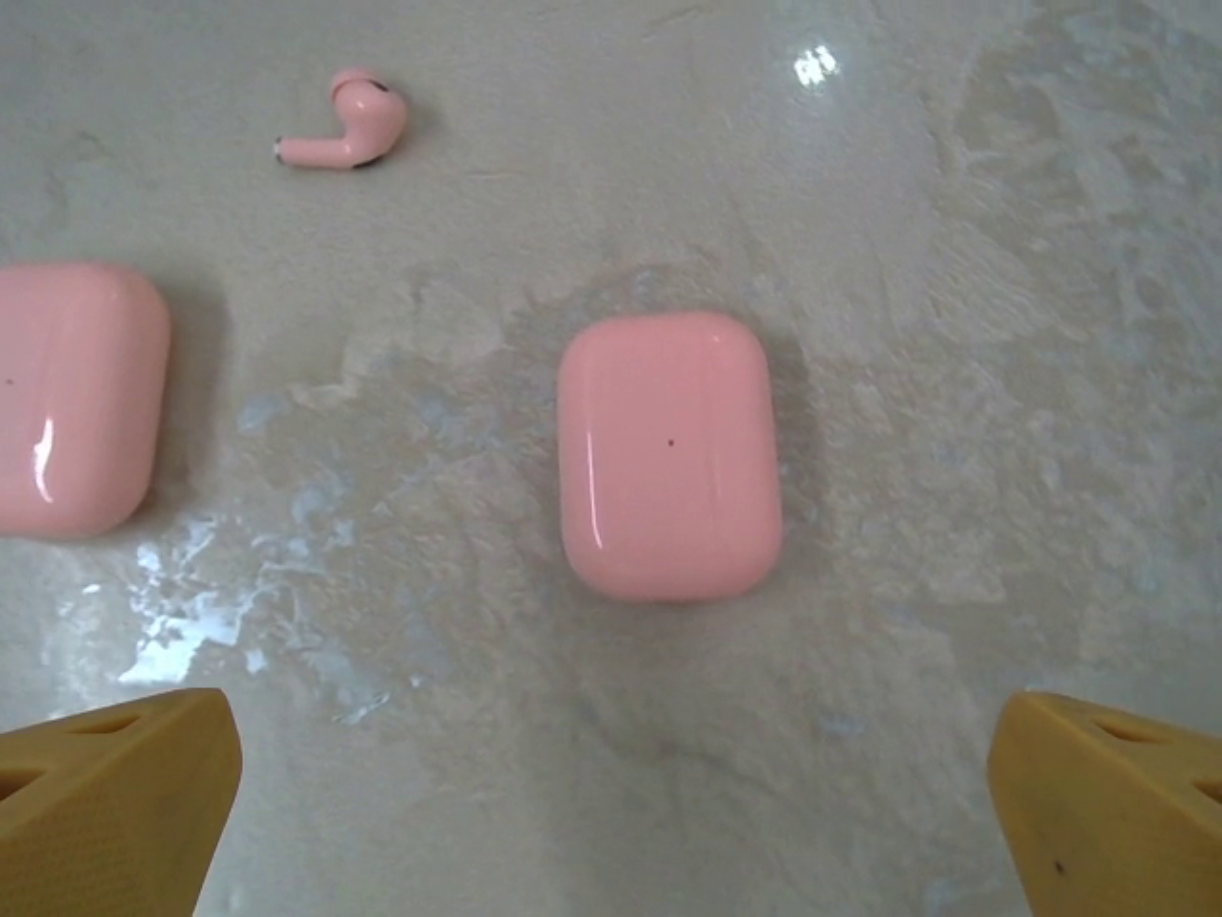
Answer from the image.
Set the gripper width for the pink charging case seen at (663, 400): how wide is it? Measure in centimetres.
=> About 4.3 cm.
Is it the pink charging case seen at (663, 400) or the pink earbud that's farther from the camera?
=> The farther one is the pink earbud.
